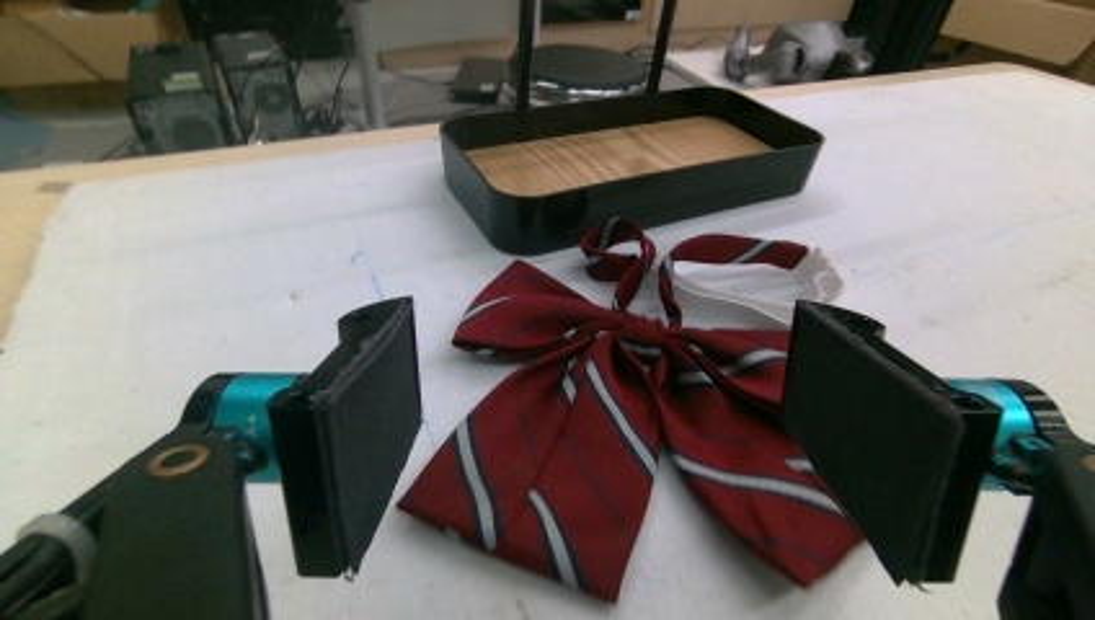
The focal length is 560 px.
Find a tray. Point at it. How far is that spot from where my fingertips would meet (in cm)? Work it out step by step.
Where the fingertips would meet: pixel (595, 347), depth ~ 11.4 cm
Tray: pixel (628, 161), depth ~ 31.9 cm
Ahead = object depth - fingertip depth = 31.9 - 11.4 = 20.5 cm
Right of the fingertips ~ 3.7 cm
Down from the fingertips ~ -9.2 cm
Straight-line distance = sqrt(ahead**2 + right**2 + down**2) = sqrt(20.5**2 + 3.7**2 + (-9.2)**2) = 22.8 cm
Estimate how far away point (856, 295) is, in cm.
24.9
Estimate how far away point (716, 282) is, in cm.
25.1
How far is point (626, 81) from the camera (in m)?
1.15
